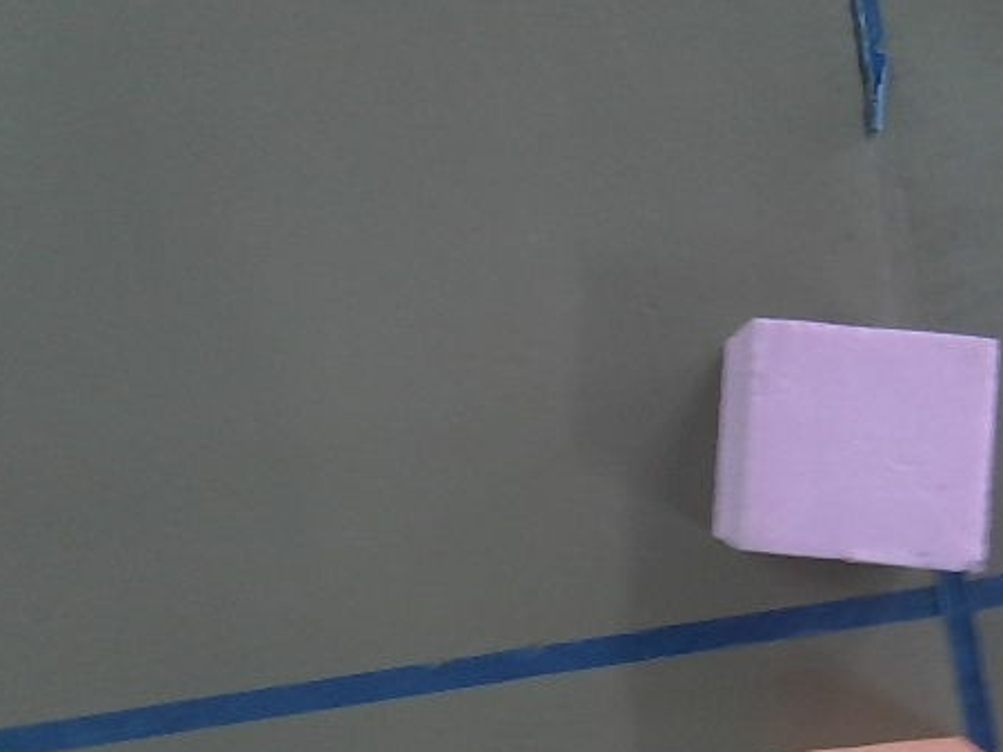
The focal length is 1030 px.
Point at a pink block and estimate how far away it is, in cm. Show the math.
Location: (855, 428)
Edges: (847, 558), (867, 330)
Size in pixels = sqrt((867 - 847)^2 + (558 - 330)^2) = 229 px
True size ≈ 5.8 cm
Depth = focal length * true size / size in pixels = 1030 * 5.8 / 229 = 26.1 cm
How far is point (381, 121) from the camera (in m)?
0.318
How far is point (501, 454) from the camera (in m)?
0.321
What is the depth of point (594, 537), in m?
0.322
